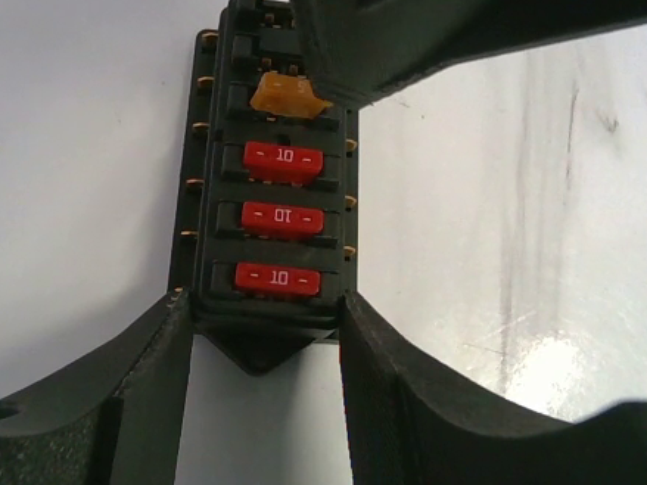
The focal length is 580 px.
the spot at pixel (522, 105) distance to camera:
20.6 cm
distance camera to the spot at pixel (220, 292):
13.6 cm
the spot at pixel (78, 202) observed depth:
16.2 cm
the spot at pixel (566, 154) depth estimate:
20.5 cm
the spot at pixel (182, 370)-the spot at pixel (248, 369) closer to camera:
the spot at pixel (182, 370)
